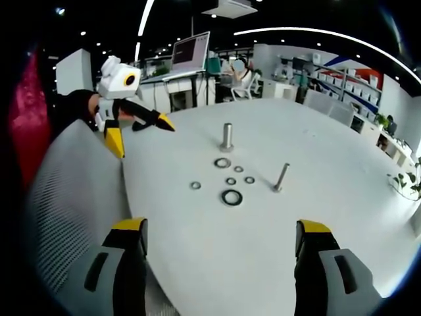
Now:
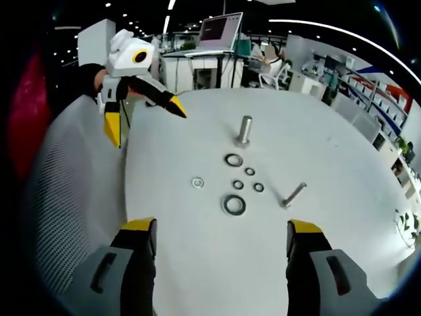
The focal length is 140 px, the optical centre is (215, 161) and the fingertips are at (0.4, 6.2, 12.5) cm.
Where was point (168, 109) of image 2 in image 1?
[158, 125]
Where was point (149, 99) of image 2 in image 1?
[139, 118]
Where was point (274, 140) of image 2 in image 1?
[255, 141]
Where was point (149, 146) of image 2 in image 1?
[145, 160]
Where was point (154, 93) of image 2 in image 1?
[144, 113]
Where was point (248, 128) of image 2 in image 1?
[230, 134]
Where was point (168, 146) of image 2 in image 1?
[162, 158]
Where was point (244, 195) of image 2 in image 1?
[238, 188]
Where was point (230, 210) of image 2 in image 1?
[229, 202]
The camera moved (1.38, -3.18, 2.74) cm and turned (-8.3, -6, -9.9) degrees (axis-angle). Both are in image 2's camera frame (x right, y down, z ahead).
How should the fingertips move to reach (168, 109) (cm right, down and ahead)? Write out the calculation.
In image 1: (158, 125)
Lens distortion: too large to triangulate
Estimated depth ≈ 23.0 cm
Right of the camera ≈ -8.4 cm
Down from the camera ≈ -9.3 cm
From the fingertips = (right, down, depth) − fingertips = (-8.4, -9.3, 23.0) − (0.4, 6.2, 12.5) = (-8.8, -15.5, 10.5) cm
Between the fingers? no
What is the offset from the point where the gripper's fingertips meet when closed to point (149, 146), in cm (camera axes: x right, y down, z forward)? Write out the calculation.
In image 1: (145, 160)
Lens distortion: too large to triangulate
Estimated depth ≈ 27.0 cm
Right of the camera ≈ -13.9 cm
Down from the camera ≈ -3.1 cm
From the fingertips = (right, down, depth) − fingertips = (-13.9, -3.1, 27.0) − (0.4, 6.2, 12.5) = (-14.3, -9.3, 14.5) cm
Between the fingers? no
